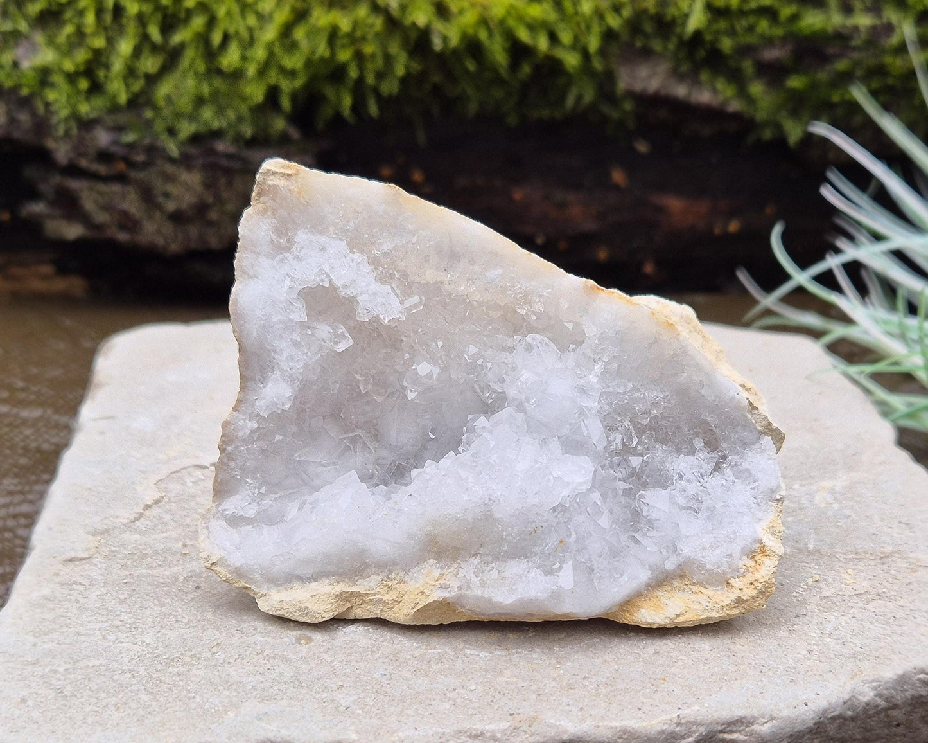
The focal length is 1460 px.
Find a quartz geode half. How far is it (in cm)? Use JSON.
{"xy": [472, 429], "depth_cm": 25.3}
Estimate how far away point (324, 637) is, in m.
0.249
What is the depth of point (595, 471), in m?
0.250
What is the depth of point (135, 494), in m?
0.295
